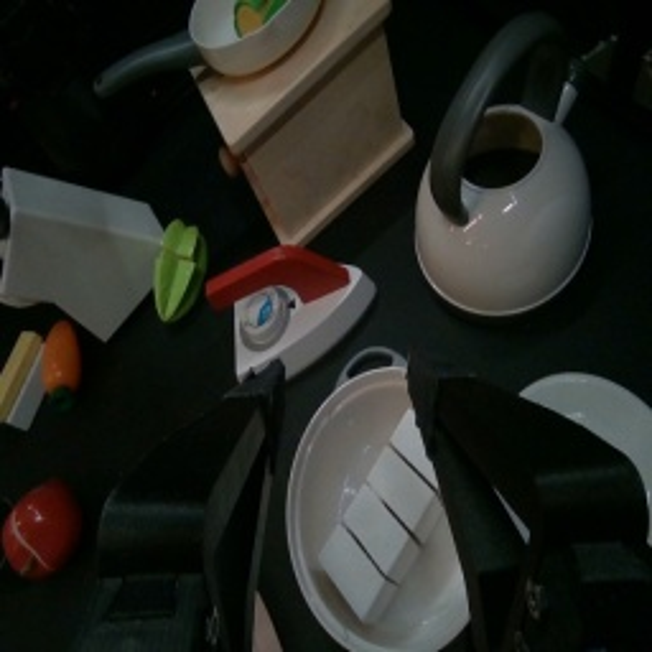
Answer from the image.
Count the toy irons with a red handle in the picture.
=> There is one toy iron with a red handle.
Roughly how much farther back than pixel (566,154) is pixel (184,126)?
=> About 10.7 inches.
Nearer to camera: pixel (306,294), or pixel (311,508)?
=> Pixel (311,508).
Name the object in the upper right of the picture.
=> It is a light-coloured kettle with a dark grey handle.
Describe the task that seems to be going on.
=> The gripper seems to be reaching over a white dish holding white blocks, perhaps to pick something up or put something down among the toy kitchen items.
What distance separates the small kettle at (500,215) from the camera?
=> About 10.5 inches.
